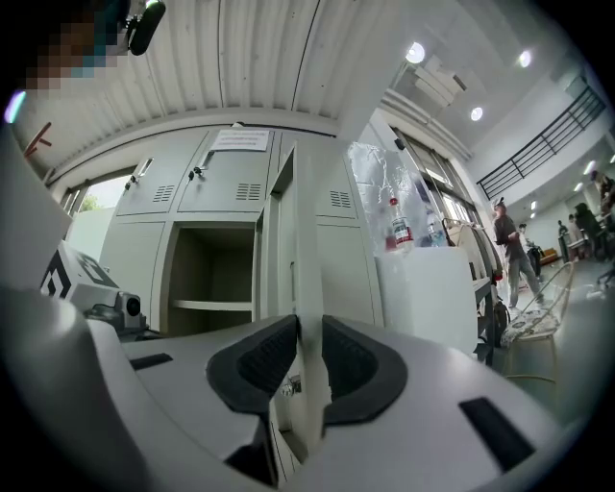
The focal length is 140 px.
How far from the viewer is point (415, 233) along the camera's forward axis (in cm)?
56.1

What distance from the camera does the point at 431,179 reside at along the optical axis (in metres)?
2.205

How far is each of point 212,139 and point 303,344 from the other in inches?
28.08

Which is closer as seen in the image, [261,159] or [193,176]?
[193,176]

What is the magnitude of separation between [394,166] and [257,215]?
2.632 ft

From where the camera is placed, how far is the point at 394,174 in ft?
2.223

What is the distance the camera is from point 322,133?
131.6 cm

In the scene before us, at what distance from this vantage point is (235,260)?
699 millimetres

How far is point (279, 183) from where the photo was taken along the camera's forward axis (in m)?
0.219

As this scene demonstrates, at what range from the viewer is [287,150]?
1.625ft

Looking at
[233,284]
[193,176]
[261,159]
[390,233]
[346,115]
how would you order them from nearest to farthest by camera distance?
1. [193,176]
2. [261,159]
3. [390,233]
4. [233,284]
5. [346,115]

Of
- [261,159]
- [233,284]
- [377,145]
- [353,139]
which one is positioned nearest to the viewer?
[261,159]

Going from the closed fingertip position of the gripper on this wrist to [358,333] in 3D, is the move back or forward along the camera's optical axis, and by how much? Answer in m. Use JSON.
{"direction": "back", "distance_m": 0.031}

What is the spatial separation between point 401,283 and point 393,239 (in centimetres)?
20.4

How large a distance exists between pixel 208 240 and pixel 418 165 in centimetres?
347.2

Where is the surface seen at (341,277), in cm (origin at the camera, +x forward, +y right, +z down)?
(37.4, 8.4, 8.5)

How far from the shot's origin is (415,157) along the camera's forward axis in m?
2.402

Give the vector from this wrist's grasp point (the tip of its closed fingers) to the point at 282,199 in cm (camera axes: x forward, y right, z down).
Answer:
(13.2, -4.0, -13.1)

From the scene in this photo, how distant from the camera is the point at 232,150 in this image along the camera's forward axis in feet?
1.440

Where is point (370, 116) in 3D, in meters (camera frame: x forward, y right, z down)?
(1.080, 0.590, -1.249)

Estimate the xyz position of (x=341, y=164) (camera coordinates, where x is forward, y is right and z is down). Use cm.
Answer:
(53.4, 12.8, -32.2)

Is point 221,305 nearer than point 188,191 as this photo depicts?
Yes

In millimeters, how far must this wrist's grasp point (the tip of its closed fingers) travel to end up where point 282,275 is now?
95

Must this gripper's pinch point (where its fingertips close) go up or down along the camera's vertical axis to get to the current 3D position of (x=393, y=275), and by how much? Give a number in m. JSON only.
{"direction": "down", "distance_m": 0.038}

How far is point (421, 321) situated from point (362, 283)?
0.216m

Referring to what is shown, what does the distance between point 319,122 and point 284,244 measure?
1.609m
